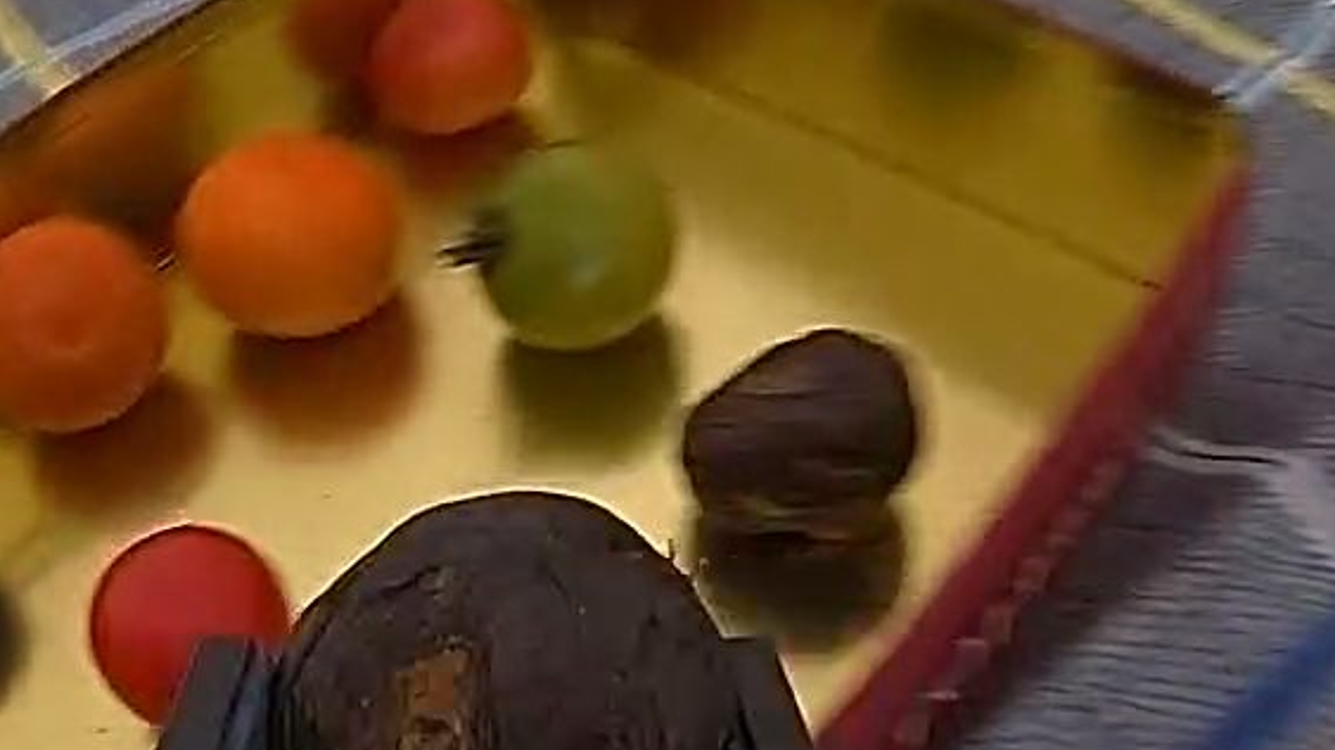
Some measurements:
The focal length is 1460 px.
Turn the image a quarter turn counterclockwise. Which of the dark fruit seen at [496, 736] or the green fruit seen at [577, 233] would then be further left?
the green fruit

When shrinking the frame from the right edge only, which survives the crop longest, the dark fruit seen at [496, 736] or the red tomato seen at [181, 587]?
the red tomato

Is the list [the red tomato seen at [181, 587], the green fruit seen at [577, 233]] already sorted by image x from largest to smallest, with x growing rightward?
no

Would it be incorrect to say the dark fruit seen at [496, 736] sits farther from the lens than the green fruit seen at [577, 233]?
yes

